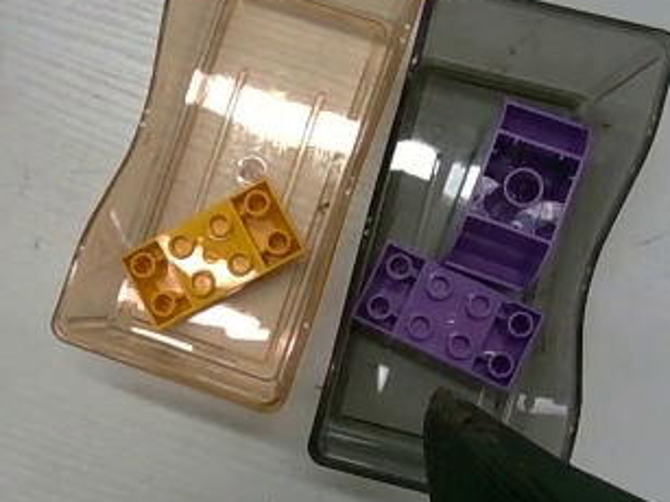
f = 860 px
the spot at pixel 9,468 z-depth (millimetres) = 328
spatial distance the spot at pixel 9,468 to the spot at pixel 623,474 (millimetres) = 242
the spot at pixel 376,38 camera distance (millimetres) = 347
measured distance the spot at pixel 140,393 to the spot at pixel 588,160 (millimetres) = 191
